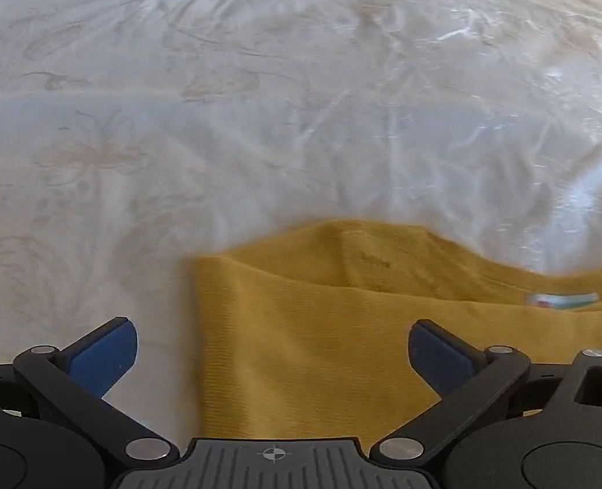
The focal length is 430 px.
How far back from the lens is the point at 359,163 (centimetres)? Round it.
About 25 cm from the camera.
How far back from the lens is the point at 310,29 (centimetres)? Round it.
About 34 cm from the camera.
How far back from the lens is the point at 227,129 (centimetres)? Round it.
About 25 cm from the camera.
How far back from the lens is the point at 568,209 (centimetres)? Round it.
About 25 cm from the camera.
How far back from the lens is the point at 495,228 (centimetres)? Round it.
About 24 cm from the camera.
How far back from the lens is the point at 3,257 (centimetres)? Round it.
About 18 cm from the camera.
